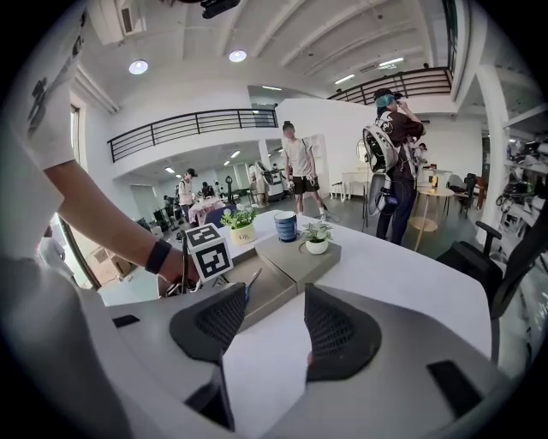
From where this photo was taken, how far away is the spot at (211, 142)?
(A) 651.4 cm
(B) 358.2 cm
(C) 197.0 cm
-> B
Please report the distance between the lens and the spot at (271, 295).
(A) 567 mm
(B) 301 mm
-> B
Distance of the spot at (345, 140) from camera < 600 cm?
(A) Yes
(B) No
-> A
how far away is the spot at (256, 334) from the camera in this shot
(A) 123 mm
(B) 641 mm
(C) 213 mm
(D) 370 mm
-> C
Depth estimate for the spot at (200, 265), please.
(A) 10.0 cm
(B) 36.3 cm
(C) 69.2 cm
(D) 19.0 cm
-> D
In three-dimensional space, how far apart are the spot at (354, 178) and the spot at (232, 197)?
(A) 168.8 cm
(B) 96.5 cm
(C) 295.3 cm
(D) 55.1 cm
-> C
